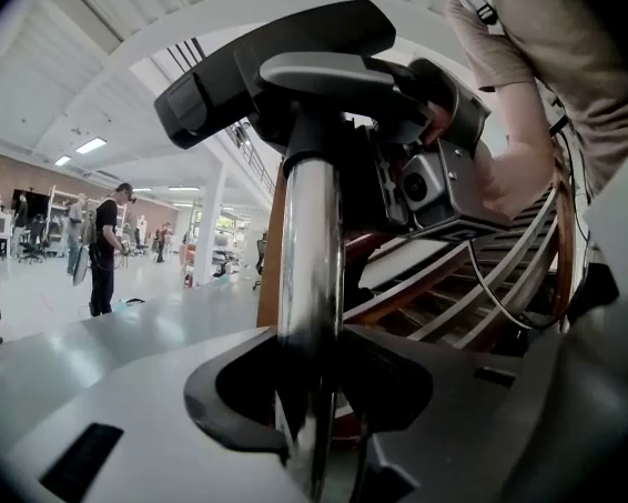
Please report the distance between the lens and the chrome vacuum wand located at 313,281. 8.7 centimeters.
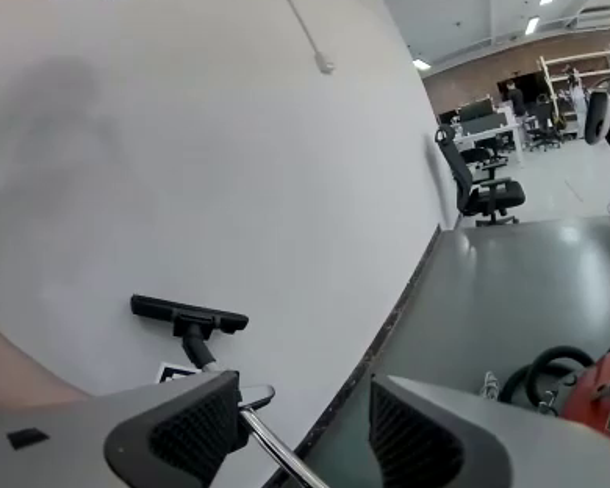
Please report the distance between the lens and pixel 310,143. 86.9 centimeters.
